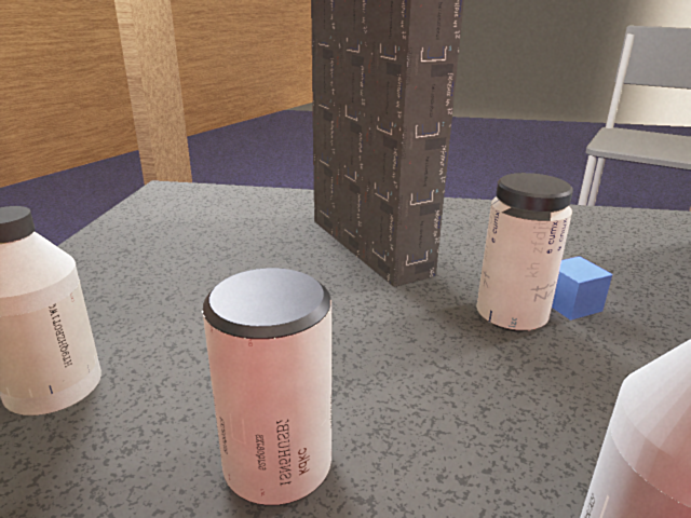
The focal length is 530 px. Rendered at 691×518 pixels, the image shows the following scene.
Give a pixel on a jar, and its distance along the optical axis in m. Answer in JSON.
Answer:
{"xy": [524, 250], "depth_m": 0.424}

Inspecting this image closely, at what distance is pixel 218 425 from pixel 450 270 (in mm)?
334

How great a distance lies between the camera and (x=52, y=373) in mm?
358

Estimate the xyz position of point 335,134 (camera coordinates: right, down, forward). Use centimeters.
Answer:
(-1.1, -13.4, 57.5)

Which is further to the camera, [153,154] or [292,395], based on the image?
[153,154]

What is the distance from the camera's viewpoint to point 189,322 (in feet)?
1.545

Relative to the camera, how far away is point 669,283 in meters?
0.545

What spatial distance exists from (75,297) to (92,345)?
4.6cm

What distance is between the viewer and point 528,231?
1.366ft

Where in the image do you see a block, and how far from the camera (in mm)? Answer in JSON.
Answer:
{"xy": [580, 288], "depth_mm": 467}

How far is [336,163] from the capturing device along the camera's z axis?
1.925ft

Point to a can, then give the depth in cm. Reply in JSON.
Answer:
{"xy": [271, 382], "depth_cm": 26.1}

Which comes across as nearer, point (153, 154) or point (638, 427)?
point (638, 427)

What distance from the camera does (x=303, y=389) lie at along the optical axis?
0.888 feet

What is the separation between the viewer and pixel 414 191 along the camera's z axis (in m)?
0.493

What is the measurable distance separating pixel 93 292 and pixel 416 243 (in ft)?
1.032

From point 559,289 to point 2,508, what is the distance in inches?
17.48

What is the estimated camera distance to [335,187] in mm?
601

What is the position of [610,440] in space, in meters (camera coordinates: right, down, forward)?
(0.110, 0.075, 0.221)
